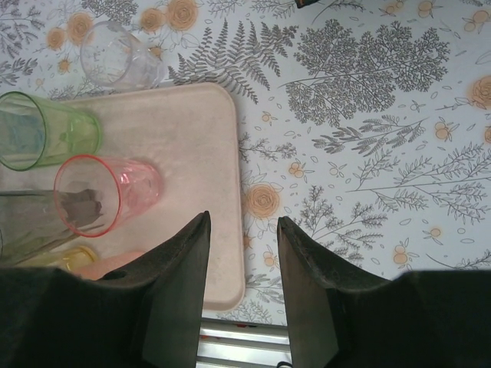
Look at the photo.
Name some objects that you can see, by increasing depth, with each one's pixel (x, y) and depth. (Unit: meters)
clear plastic cup: [122, 189]; 0.298 m
clear plastic cup: [31, 225]; 0.303 m
clear plastic cup: [111, 56]; 0.356 m
pink tray: [189, 133]; 0.358 m
green transparent cup: [35, 132]; 0.369 m

